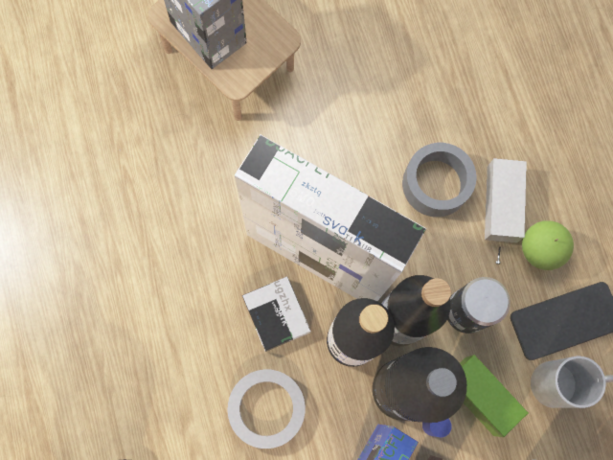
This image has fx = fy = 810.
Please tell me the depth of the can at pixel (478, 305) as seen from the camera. Depth: 109.2 cm.
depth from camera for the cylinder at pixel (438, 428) Estimated at 111.2 cm.
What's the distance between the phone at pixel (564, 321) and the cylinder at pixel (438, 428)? ~26.1 cm
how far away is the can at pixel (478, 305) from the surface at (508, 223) Best guess: 17.0 cm.
